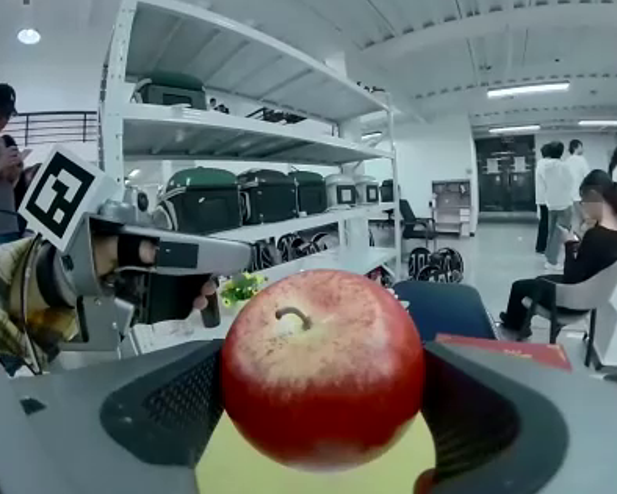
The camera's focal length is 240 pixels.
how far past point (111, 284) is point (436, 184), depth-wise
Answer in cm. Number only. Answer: 458
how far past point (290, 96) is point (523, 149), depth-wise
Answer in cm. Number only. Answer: 262
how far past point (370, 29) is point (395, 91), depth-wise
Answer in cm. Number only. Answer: 137
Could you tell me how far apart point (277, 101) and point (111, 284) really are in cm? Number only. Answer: 177
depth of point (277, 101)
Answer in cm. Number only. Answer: 155
